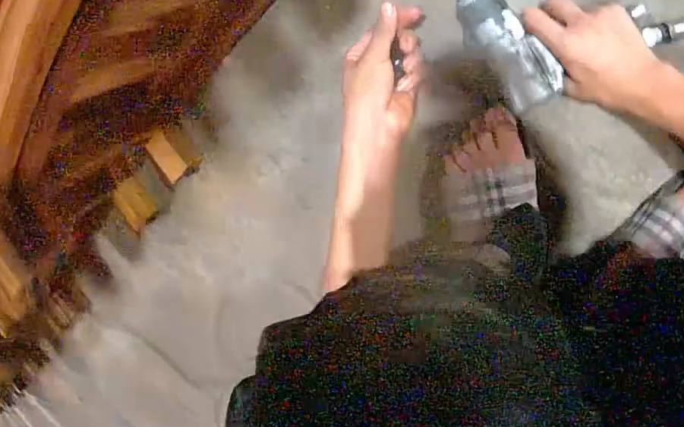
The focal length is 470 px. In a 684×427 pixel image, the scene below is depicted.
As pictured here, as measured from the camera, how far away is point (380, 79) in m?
0.401

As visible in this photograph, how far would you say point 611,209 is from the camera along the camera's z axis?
19.00 inches

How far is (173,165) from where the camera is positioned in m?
0.649

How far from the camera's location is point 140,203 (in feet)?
2.305

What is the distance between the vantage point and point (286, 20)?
51.9 cm

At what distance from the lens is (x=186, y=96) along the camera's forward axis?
1.963 ft

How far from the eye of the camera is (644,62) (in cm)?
31.2

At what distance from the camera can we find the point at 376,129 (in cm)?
39.8

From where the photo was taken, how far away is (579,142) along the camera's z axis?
463 millimetres
